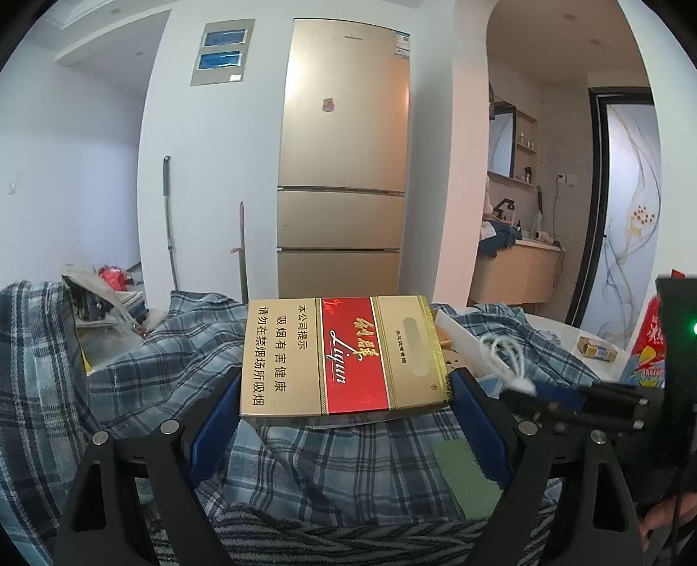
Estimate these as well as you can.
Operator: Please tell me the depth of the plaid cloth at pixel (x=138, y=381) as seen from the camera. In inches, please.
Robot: 8.1 inches
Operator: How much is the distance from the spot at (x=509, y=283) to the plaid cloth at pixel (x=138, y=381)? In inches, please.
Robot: 69.4 inches
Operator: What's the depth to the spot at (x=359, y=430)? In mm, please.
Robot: 244 millimetres
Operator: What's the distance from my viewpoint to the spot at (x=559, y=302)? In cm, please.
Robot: 168.6 centimetres
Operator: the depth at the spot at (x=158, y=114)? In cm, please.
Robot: 115.3 centimetres
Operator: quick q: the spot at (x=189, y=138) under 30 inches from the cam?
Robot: no
